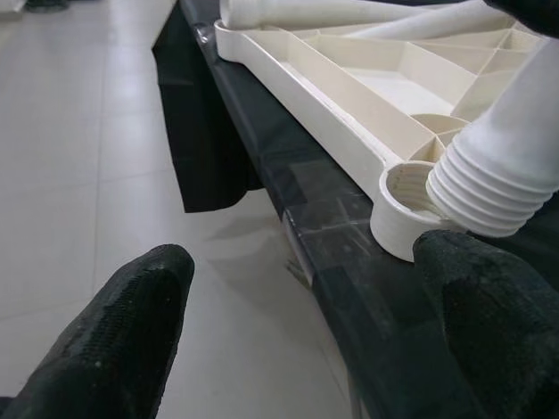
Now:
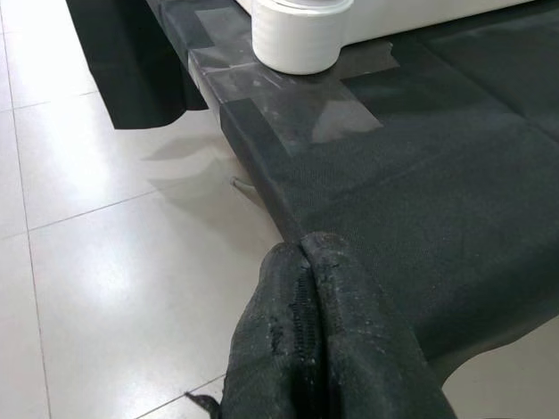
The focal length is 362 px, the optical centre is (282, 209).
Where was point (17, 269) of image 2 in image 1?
hidden
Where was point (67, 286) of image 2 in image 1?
hidden
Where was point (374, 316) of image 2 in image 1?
on the gripper
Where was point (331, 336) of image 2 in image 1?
on the gripper
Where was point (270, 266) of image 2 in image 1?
on the gripper
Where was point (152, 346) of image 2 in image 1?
out of view
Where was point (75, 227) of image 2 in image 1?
hidden
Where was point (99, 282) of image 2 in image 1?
hidden
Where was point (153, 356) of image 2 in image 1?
out of view
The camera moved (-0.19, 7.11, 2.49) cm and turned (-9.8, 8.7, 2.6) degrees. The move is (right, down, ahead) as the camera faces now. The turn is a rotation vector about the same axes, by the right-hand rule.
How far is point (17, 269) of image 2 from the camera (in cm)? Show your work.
Match in image 1: hidden, so can't triangulate
Depth ≈ 96.5 cm
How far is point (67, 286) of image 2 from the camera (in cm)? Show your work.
Match in image 1: hidden, so can't triangulate
Depth ≈ 94.8 cm
